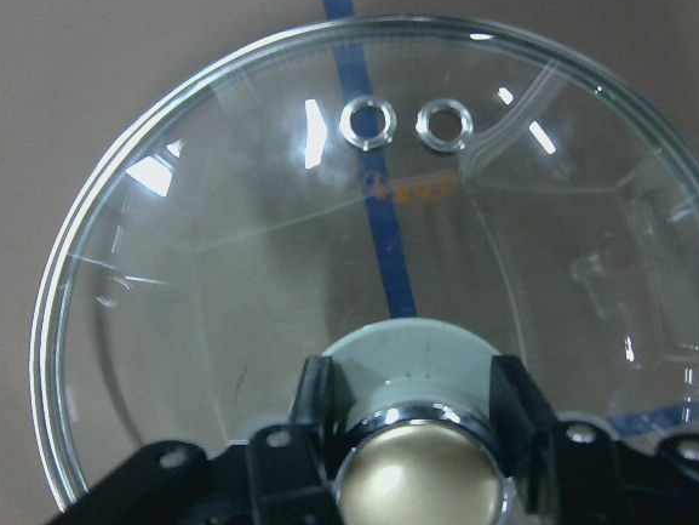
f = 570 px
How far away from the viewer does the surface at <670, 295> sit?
20.6 cm.
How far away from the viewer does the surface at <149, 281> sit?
21.6 cm.
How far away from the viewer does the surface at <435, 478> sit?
12.8 cm.
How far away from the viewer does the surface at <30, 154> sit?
21.4 cm.
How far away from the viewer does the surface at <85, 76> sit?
20.7 cm.
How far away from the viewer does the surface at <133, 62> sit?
20.6 cm.
